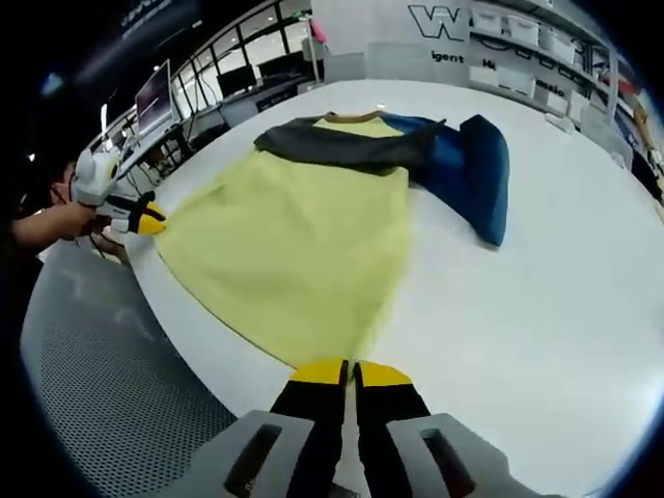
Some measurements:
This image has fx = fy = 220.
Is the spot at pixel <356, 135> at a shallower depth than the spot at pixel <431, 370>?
Nope.

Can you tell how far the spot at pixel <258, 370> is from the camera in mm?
126 millimeters.

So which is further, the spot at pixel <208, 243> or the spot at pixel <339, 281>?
The spot at pixel <208, 243>.

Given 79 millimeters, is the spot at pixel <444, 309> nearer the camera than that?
Nope.

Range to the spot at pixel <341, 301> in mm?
145 millimeters.

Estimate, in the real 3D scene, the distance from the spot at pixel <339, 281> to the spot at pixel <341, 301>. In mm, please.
15 millimeters.

